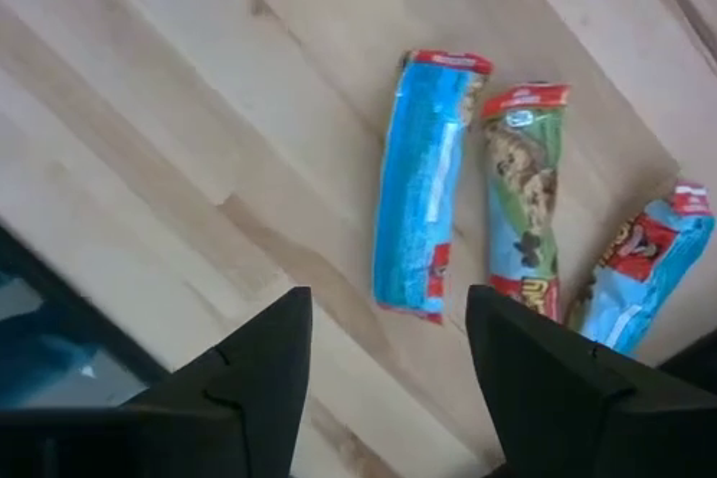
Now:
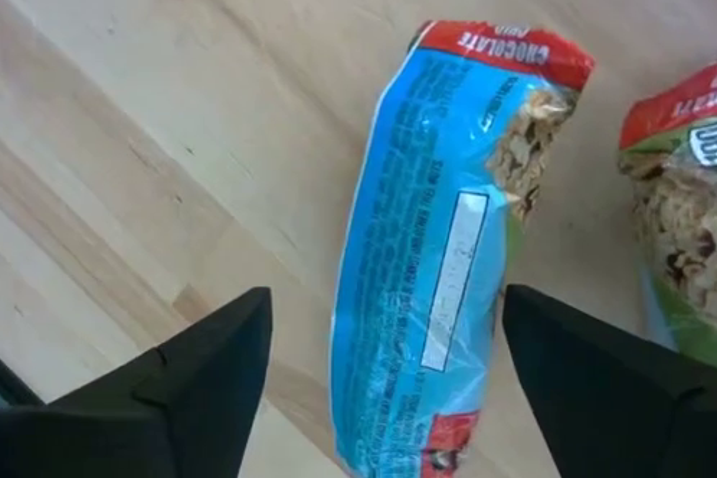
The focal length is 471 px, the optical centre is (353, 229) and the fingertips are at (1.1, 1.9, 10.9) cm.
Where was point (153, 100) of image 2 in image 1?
[230, 75]
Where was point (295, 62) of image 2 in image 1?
[327, 65]
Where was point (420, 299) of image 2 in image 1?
[428, 175]
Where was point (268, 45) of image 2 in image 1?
[312, 54]
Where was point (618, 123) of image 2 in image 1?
[480, 109]
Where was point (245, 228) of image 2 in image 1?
[283, 157]
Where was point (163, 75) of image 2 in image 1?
[240, 61]
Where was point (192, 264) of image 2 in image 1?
[239, 180]
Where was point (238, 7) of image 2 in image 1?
[296, 30]
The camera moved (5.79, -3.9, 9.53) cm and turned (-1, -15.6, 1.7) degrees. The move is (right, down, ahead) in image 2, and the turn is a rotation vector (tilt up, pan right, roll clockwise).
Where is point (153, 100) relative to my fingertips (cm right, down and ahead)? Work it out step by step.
In image 1: (230, 75)
Lens distortion: small
Corrected for the turn = (230, 75) rotated by (1, 15.6, -1.7) degrees = (356, 73)
Disparity in x = 356 − 153 = 203 px
Pixels from centre = 356 − 353 = 3 px
Depth = (focal length × move right − pixels from centre × move ahead) ÷ disparity = (471 × 5.79 − 3 × 9.53) ÷ 203 = (2727.09 − 28.59) ÷ 203 = 2698.5 ÷ 203 = 13.3 cm
Right of the camera = (x − centre x) × depth ÷ focal length = (153 − 353) × 13.3 ÷ 471 = -5.6 cm
Down from the camera = (y − centre y) × depth ÷ focal length = (100 − 229) × 13.3 ÷ 471 = -3.6 cm
From the fingertips = (right, down, depth) − fingertips = (-5.6, -3.6, 13.3) − (1.1, 1.9, 10.9) = (-6.7, -5.5, 2.4) cm
Between the fingers? no
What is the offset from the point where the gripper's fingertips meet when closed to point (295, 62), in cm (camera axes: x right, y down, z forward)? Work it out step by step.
In image 1: (327, 65)
Lens distortion: small
Corrected for the turn = (327, 65) rotated by (1, 15.6, -1.7) degrees = (452, 51)
Disparity in x = 452 − 295 = 157 px
Pixels from centre = 452 − 353 = 99 px
Depth = (focal length × move right − pixels from centre × move ahead) ÷ disparity = (471 × 5.79 − 99 × 9.53) ÷ 157 = (2727.09 − 943.47) ÷ 157 = 1783.62 ÷ 157 = 11.4 cm
Right of the camera = (x − centre x) × depth ÷ focal length = (295 − 353) × 11.4 ÷ 471 = -1.4 cm
Down from the camera = (y − centre y) × depth ÷ focal length = (62 − 229) × 11.4 ÷ 471 = -4.0 cm
From the fingertips = (right, down, depth) − fingertips = (-1.4, -4.0, 11.4) − (1.1, 1.9, 10.9) = (-2.5, -5.9, 0.5) cm
Between the fingers? no
